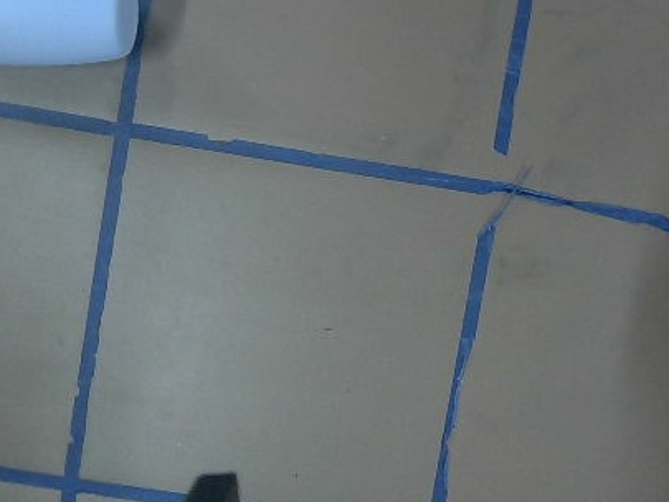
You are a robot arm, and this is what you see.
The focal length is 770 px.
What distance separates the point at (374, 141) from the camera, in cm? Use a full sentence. The distance from the camera to the point at (374, 141) is 50.1 cm.
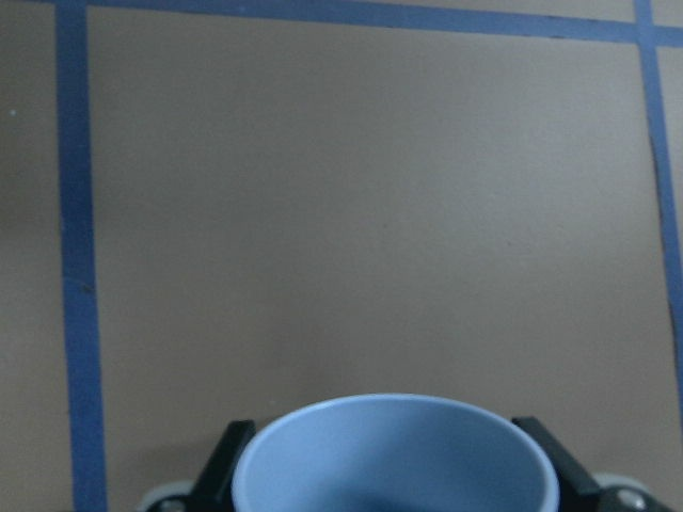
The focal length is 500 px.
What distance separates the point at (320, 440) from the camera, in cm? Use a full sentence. The distance from the camera to the point at (320, 440) is 16.3 cm.
